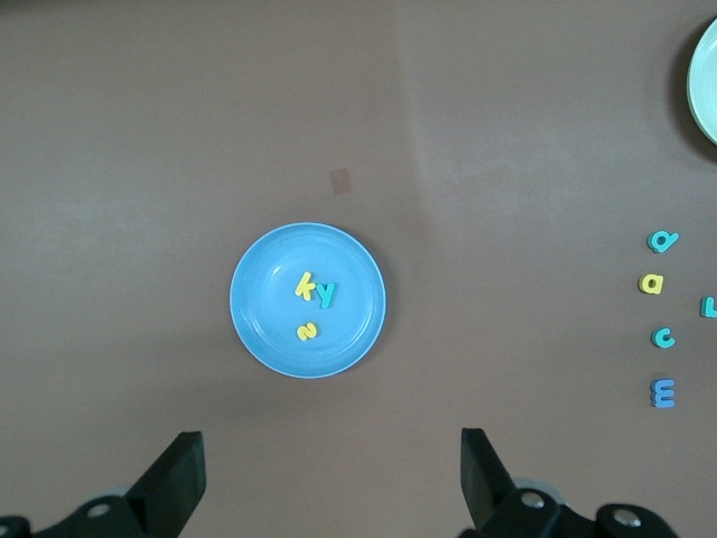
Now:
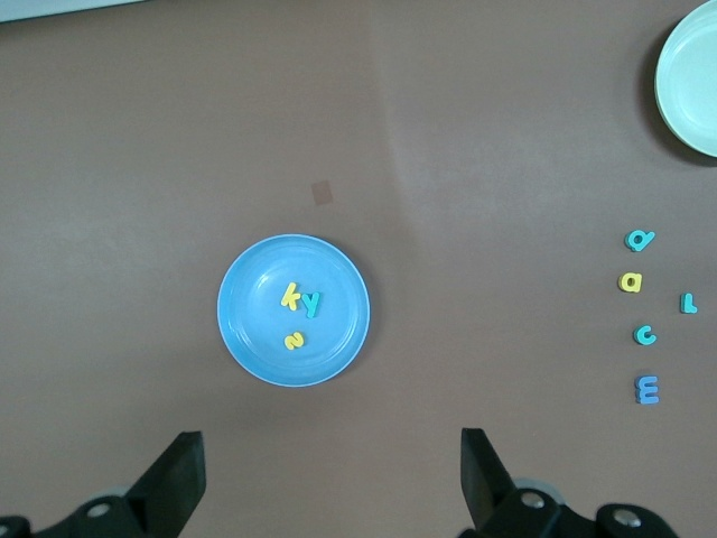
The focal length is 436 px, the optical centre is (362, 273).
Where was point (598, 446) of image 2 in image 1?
[611, 448]
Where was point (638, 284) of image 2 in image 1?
[659, 285]
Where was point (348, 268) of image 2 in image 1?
[365, 259]
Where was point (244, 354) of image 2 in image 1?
[256, 343]
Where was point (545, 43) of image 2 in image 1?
[575, 35]
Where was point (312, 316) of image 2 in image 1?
[326, 307]
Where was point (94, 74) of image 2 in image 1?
[110, 51]
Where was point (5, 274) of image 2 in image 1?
[13, 253]
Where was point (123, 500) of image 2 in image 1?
on the gripper
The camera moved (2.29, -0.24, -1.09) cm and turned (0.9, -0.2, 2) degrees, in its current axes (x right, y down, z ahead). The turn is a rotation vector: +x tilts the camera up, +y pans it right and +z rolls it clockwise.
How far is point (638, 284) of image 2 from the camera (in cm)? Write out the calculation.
Match in image 1: (659, 285)
Lens distortion: small
Corrected for the turn = (659, 285) rotated by (-0.9, 0.2, -2) degrees = (662, 281)
Shift in x = 662 - 638 = 24 px
Pixels from centre = 662 - 362 = 300 px
Depth = (focal length * move right - pixels from centre * move ahead) / shift = (436 * 2.29 - 300 * (-1.09)) / 24 = (998.44 - (-327)) / 24 = 1325.44 / 24 = 55.2 cm
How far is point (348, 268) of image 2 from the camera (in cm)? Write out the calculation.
Match in image 1: (365, 259)
Lens distortion: small
Corrected for the turn = (365, 259) rotated by (-0.9, 0.2, -2) degrees = (366, 266)
Shift in x = 366 - 348 = 18 px
Pixels from centre = 366 - 362 = 4 px
Depth = (focal length * move right - pixels from centre * move ahead) / shift = (436 * 2.29 - 4 * (-1.09)) / 18 = (998.44 - (-4.36)) / 18 = 1002.8 / 18 = 55.7 cm
